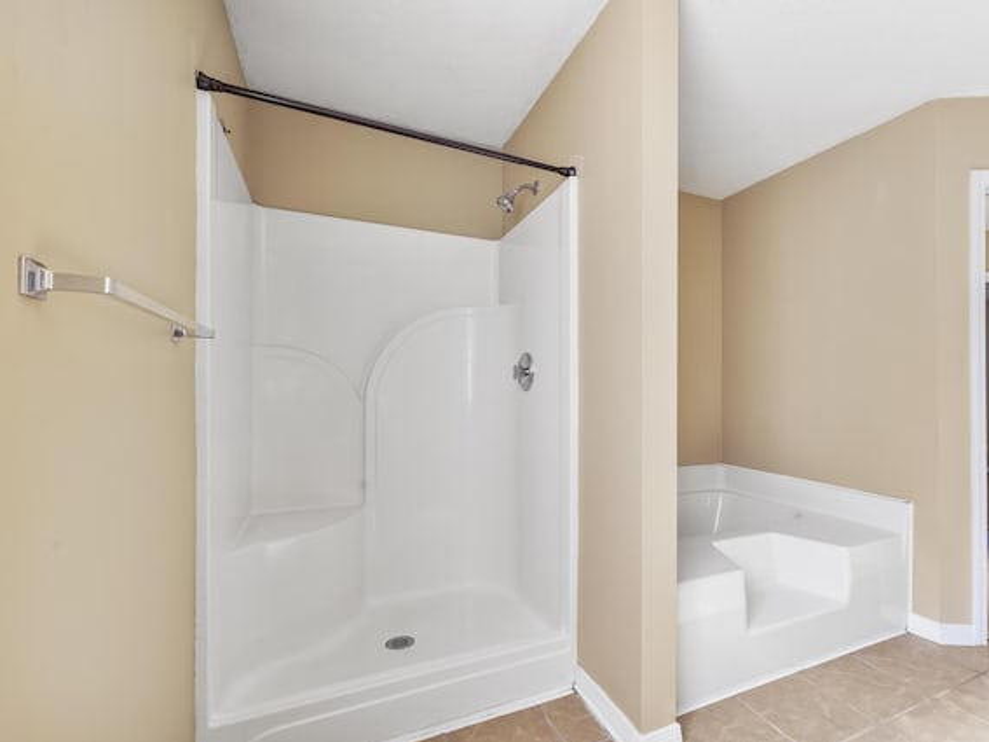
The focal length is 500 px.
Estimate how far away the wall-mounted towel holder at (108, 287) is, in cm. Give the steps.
Edges: (17, 274), (212, 329)
True size ~ 24.9 cm
Size in pixels = sqrt((212 - 17)**2 + (329 - 274)**2) = 203 px
Depth = focal length * true size / size in pixels = 500 * 24.9 / 203 = 61.3 cm
